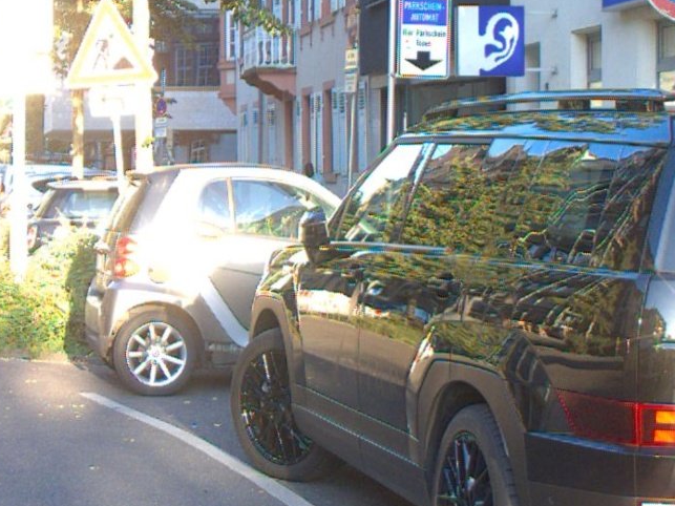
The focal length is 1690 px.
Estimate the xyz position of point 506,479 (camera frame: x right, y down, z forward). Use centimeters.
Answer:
(53, 69, 561)

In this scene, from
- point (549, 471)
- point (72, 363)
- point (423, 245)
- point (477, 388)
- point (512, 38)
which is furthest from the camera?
point (512, 38)

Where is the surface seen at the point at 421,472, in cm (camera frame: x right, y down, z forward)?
(30, 77, 637)

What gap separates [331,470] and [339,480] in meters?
0.06

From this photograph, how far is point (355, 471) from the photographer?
8625mm

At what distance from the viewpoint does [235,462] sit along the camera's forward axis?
8.91 m

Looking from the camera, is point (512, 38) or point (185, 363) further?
point (512, 38)

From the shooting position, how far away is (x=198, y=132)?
65.1 metres

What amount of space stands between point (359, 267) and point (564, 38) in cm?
1376

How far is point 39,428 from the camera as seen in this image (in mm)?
9795

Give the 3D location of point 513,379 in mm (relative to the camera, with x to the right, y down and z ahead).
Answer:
(551, 379, 5505)

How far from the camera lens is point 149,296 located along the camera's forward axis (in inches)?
457

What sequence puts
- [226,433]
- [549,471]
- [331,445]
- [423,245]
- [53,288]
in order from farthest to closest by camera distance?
[53,288]
[226,433]
[331,445]
[423,245]
[549,471]

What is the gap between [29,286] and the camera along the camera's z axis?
15.2 metres

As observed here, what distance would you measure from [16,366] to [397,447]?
701 centimetres

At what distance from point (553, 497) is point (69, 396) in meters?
6.66

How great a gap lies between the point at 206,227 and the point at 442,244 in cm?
549

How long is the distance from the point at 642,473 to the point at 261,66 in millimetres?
33710

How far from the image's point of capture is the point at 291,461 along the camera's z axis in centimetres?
838

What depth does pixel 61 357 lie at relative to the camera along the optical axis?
45.5ft

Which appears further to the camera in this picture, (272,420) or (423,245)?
(272,420)

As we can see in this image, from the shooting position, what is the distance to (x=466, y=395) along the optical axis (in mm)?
6127
